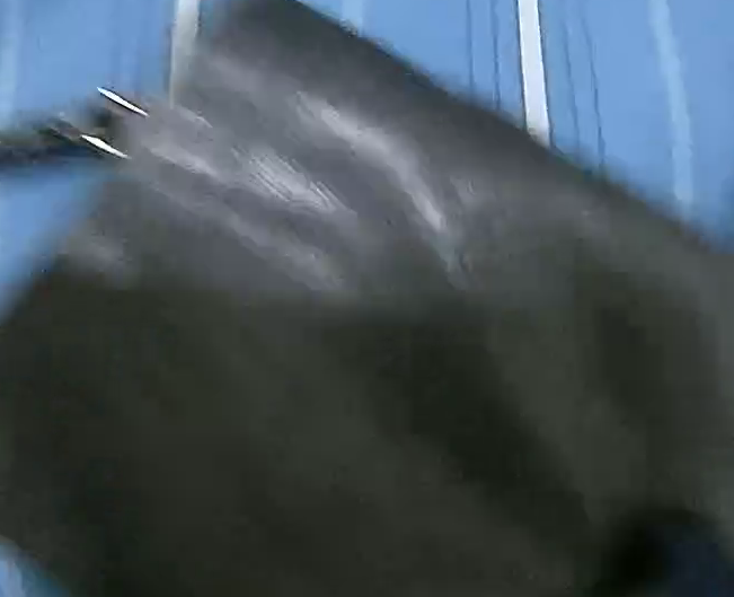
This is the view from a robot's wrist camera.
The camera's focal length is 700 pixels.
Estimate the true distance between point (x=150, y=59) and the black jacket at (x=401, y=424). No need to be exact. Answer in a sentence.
In the real scene, point (x=150, y=59) and the black jacket at (x=401, y=424) are separated by 0.09 m, point to point.
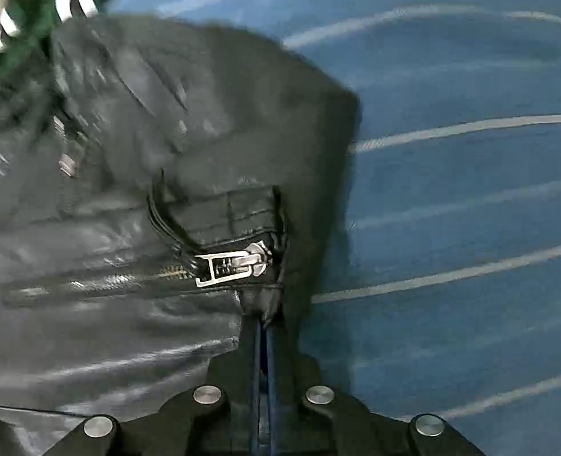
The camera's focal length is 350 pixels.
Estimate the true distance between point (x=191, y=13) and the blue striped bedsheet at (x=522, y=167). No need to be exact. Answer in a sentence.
In the real scene, point (x=191, y=13) and the blue striped bedsheet at (x=522, y=167) are separated by 0.22 m, point to point.
